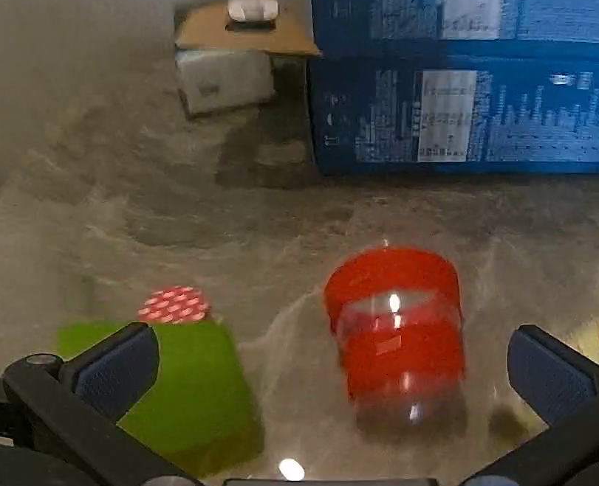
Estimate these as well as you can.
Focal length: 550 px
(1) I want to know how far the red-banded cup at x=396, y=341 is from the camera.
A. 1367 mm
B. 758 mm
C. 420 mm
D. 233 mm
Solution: D.
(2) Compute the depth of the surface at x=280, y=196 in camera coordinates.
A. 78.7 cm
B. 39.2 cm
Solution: B.
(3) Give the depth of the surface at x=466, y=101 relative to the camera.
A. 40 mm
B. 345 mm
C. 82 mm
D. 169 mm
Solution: B.
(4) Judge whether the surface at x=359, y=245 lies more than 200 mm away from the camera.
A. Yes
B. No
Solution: A.
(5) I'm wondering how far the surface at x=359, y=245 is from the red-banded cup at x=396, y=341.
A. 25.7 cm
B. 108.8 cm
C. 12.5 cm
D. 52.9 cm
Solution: C.
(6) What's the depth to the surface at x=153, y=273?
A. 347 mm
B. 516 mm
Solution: A.
